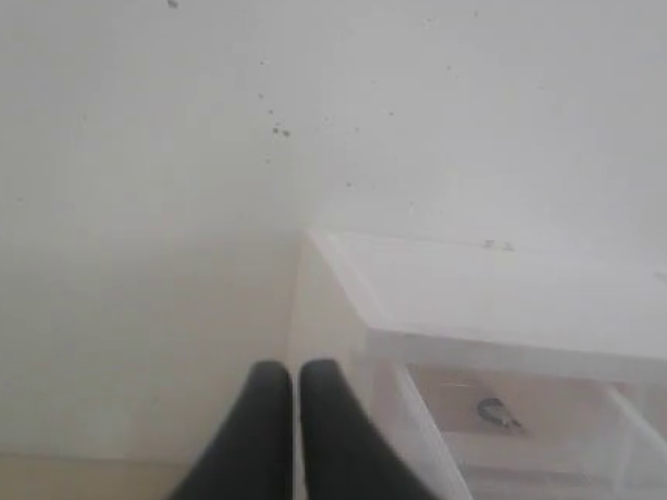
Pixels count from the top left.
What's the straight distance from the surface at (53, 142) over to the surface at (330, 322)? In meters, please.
0.28 m

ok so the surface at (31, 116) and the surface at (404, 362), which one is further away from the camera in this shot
The surface at (31, 116)

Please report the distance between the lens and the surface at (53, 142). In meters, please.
0.60 m

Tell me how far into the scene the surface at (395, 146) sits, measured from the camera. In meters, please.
0.65 m

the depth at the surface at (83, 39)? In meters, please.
0.58 m

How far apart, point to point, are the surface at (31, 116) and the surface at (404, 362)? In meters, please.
0.36 m

